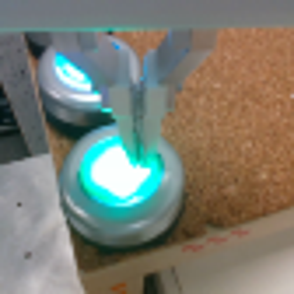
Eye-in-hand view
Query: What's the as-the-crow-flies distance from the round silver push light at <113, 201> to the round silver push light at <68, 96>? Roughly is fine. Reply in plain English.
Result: About 75 mm.
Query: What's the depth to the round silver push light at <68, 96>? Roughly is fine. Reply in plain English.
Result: The camera is 219 mm from the round silver push light at <68, 96>.
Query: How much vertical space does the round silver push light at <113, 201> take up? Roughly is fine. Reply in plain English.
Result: It's 38 mm tall.
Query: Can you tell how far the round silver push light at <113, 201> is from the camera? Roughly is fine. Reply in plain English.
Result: Somewhere near 182 mm.
